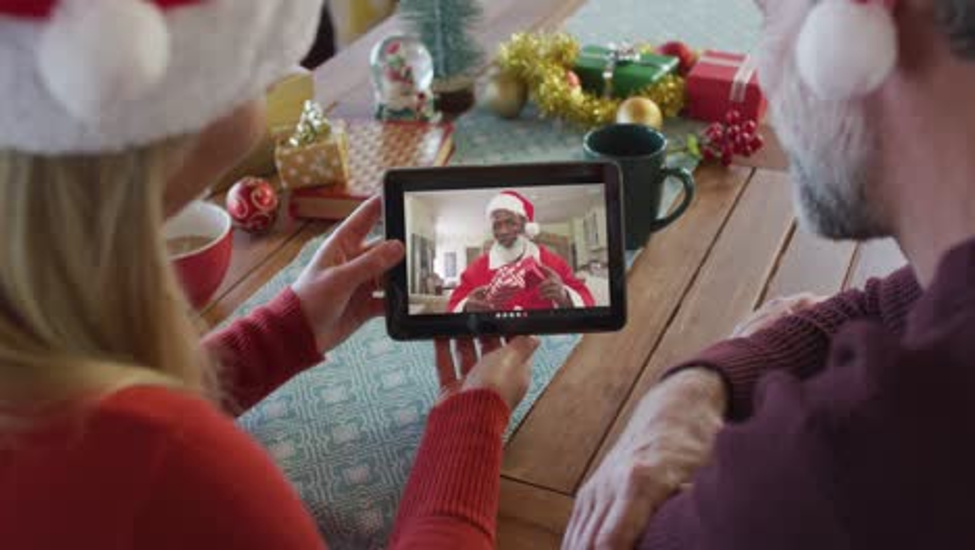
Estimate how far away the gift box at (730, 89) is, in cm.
120.0
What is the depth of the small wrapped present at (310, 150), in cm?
105.8
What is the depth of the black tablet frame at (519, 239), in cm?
78.7
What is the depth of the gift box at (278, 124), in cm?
115.6
